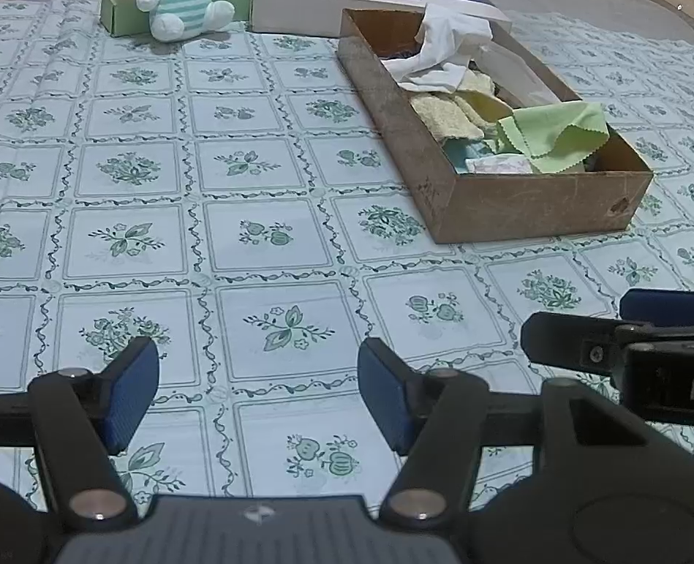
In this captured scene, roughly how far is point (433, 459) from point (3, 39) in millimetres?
730

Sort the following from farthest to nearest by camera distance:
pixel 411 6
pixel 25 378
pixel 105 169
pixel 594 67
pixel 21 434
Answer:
pixel 594 67
pixel 411 6
pixel 105 169
pixel 25 378
pixel 21 434

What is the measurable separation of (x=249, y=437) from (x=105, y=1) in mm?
609

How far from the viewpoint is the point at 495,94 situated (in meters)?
0.564

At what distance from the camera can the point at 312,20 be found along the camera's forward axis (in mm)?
651

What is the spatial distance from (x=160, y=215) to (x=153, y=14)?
13.00 inches

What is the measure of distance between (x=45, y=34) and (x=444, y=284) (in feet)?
1.904

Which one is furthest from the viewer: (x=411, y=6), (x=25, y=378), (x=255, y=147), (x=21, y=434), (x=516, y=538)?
(x=411, y=6)

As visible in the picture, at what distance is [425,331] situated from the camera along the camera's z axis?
0.357 metres

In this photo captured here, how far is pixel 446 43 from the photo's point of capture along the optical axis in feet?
1.656

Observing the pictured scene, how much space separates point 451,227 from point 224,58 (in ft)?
1.164

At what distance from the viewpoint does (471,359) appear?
0.347 m

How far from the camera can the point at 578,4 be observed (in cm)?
106.3

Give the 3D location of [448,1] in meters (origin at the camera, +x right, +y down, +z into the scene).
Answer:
(0.156, -0.386, 0.687)

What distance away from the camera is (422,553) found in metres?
0.057

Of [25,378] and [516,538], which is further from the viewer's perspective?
[25,378]

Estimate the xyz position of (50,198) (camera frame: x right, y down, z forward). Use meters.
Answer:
(-0.226, -0.061, 0.371)

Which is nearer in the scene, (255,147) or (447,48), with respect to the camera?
(255,147)

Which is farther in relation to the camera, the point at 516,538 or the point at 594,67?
the point at 594,67

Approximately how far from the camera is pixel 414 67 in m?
0.502

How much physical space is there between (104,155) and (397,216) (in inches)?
9.87

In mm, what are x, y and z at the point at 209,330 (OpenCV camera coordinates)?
(-82, 30, 324)

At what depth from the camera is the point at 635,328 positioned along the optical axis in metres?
0.161
